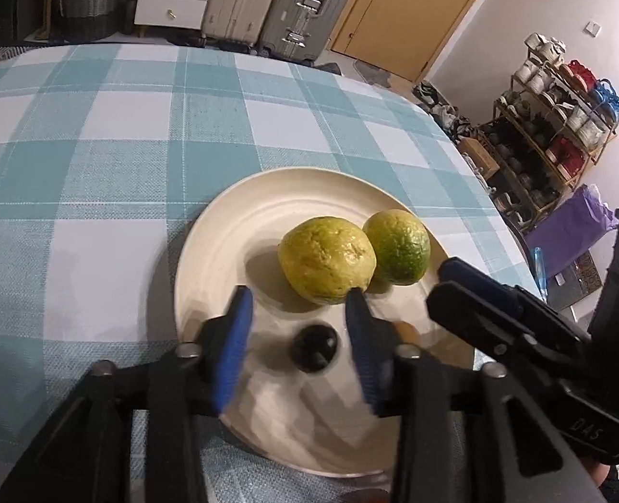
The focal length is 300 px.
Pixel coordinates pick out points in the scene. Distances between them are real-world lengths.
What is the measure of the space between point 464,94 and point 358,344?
2764mm

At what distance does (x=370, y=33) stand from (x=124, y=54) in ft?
7.671

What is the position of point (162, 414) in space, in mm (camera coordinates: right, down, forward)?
(-33, 39, 55)

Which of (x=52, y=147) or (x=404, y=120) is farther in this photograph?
(x=404, y=120)

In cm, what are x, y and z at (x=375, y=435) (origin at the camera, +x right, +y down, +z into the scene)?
(4.4, 12.4, 16.7)

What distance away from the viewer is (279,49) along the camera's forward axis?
4.725 feet

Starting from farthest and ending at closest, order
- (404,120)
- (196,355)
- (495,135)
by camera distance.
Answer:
(495,135) > (404,120) > (196,355)

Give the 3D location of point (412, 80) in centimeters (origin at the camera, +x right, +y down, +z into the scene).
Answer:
(102.5, -161.9, 238.5)

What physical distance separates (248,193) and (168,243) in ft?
0.222

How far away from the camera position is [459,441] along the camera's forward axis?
0.187 metres

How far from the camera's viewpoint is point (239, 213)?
20.2cm

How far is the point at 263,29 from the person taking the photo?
133.0cm

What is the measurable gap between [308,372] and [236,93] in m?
0.306

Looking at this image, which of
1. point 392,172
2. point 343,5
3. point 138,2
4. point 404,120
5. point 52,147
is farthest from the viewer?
point 343,5

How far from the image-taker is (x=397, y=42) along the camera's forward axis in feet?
6.538

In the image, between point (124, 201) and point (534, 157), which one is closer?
point (124, 201)

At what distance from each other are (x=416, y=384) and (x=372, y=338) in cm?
2.5

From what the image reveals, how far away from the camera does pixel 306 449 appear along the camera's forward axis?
0.144 meters

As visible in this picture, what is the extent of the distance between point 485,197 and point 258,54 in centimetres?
153.3

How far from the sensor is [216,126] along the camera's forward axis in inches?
10.39

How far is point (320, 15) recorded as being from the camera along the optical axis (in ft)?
4.208

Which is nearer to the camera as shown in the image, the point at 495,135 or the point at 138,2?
the point at 138,2

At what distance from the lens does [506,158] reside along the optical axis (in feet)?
5.076
